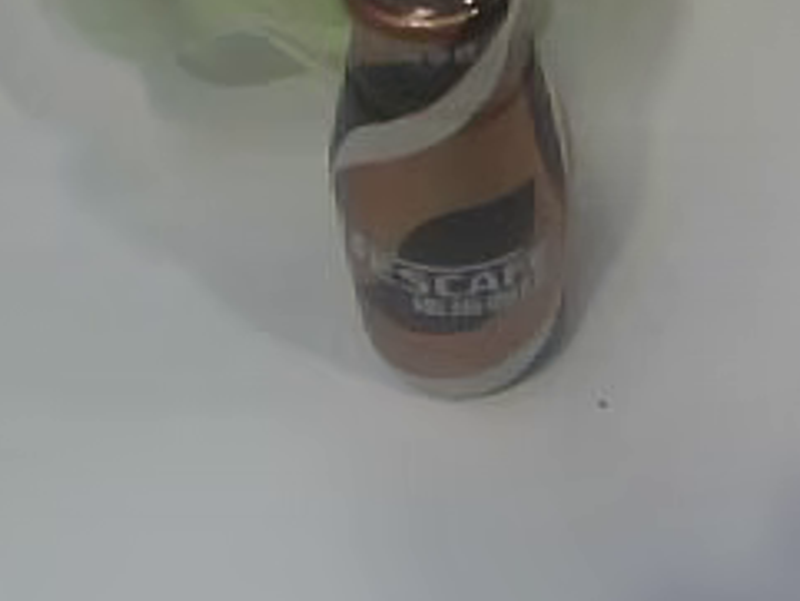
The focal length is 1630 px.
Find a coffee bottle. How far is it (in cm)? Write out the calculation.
Position in the image: (449, 127)
Edges: (343, 94), (549, 94)
Apparent span = 549 − 343 = 206 px
True span ≈ 4.4 cm
Distance from the camera = focal length × true span ÷ apparent span = 1630 × 4.4 ÷ 206 = 34.8 cm
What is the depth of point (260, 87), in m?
0.480
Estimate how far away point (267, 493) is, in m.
0.421
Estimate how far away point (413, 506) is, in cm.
41.7
